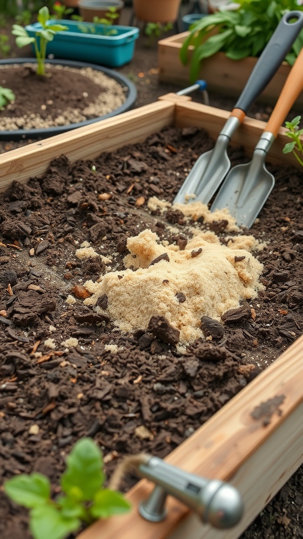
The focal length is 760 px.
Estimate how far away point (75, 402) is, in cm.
126.5
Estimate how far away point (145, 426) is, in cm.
124.8
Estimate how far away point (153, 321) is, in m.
1.348
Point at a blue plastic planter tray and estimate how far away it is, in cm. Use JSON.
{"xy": [91, 42], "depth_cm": 231.0}
